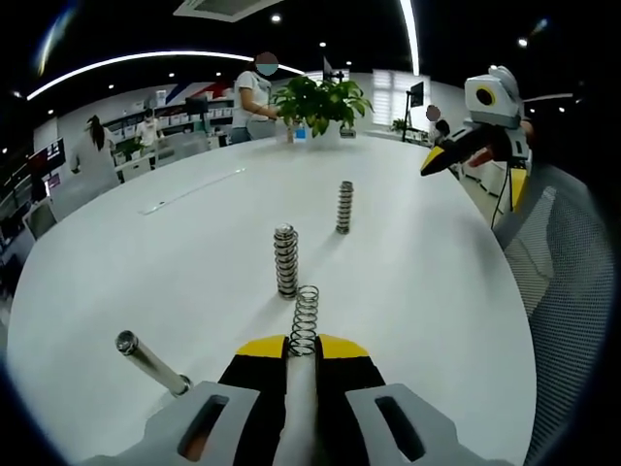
Query: Who's closer to the camera, point x=281, y=319 or point x=453, y=207?
Result: Point x=281, y=319
Query: Who's closer to the camera, point x=260, y=213 or point x=394, y=279?
Result: Point x=394, y=279
Query: Who's closer to the camera, point x=193, y=333 or point x=394, y=268?
Result: Point x=193, y=333
Query: Quick one: depth of point x=228, y=295?
Result: 6.1 inches
